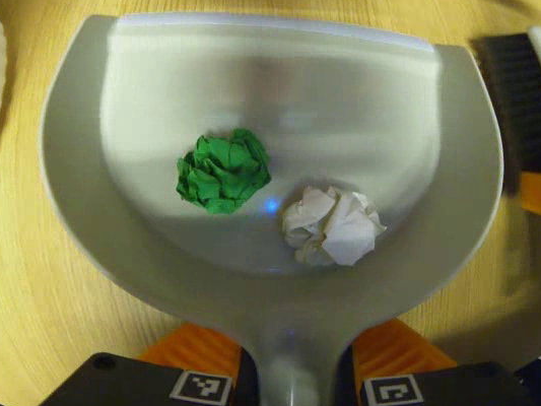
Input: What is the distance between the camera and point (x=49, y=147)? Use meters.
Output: About 0.112 m
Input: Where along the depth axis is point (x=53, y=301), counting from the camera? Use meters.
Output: About 0.178 m
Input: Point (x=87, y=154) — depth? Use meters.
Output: About 0.139 m
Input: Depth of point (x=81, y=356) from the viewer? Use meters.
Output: About 0.181 m
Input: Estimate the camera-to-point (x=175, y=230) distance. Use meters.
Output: About 0.159 m
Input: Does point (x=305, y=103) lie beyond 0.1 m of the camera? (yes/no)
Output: Yes
